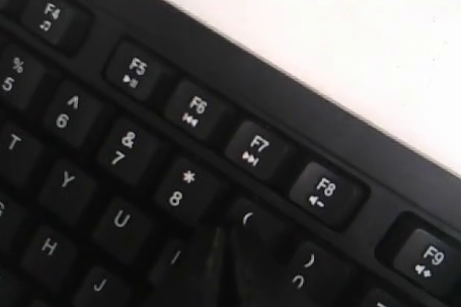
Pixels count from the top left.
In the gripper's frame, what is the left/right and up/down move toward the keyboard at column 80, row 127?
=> Go 0.040 meters left and 0.031 meters up.
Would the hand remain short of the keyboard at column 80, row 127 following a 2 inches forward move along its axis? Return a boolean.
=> false
